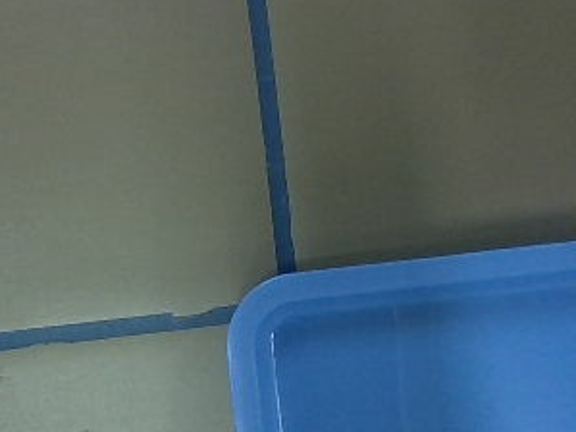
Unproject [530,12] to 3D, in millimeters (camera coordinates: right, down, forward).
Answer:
(127, -106, 494)

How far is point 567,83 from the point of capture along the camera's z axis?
495 mm

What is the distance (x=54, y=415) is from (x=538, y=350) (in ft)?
0.867

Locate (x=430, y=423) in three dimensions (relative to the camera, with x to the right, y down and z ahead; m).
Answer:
(0.078, 0.113, 0.482)

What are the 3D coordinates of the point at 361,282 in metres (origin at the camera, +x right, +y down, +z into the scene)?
(0.037, 0.034, 0.454)

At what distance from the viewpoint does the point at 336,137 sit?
48.5cm

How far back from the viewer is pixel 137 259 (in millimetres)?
475

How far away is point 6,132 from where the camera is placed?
0.471m

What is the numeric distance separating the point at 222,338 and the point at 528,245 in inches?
6.77

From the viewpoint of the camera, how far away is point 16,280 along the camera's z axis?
0.469 m

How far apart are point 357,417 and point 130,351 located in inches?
5.05

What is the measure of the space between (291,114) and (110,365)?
0.542 ft

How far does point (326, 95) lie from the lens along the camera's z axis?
0.485 m

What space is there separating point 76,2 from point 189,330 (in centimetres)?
18.2

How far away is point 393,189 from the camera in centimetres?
48.6

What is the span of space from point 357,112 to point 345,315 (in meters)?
0.108

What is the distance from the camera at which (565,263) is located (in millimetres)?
460

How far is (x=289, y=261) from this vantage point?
48.1cm
